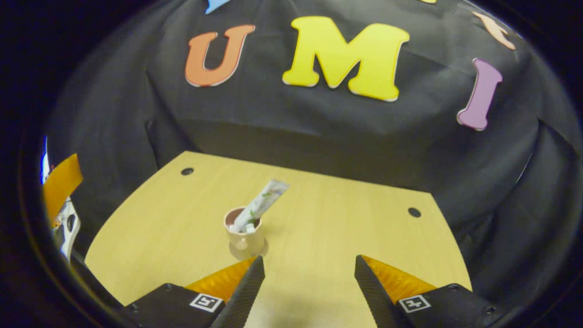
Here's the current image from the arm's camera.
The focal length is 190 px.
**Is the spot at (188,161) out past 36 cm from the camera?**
Yes.

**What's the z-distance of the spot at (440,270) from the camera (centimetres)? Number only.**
26.5

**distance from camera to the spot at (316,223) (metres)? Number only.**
0.425

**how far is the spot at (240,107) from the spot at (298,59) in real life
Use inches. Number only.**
9.7

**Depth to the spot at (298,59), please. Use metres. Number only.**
0.460

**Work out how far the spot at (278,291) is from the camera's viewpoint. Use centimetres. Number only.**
26.1

